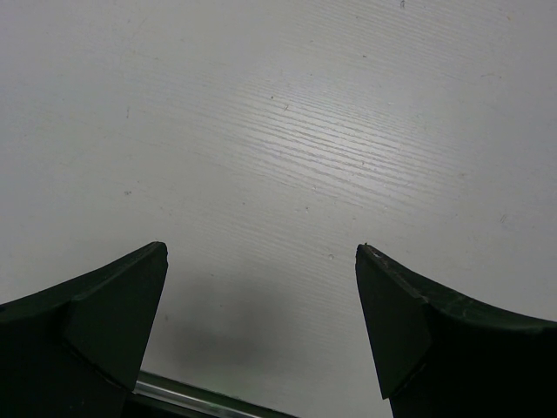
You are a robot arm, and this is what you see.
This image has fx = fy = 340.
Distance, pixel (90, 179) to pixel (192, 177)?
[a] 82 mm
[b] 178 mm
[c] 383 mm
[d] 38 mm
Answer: [a]
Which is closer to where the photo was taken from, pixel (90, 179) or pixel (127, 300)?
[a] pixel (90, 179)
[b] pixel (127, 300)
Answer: [b]
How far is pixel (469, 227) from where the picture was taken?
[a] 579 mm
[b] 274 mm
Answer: [b]
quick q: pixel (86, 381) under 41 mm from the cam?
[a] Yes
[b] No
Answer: [b]
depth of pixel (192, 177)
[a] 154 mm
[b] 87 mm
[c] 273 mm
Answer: [c]
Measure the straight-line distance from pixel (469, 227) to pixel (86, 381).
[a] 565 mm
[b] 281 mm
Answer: [b]
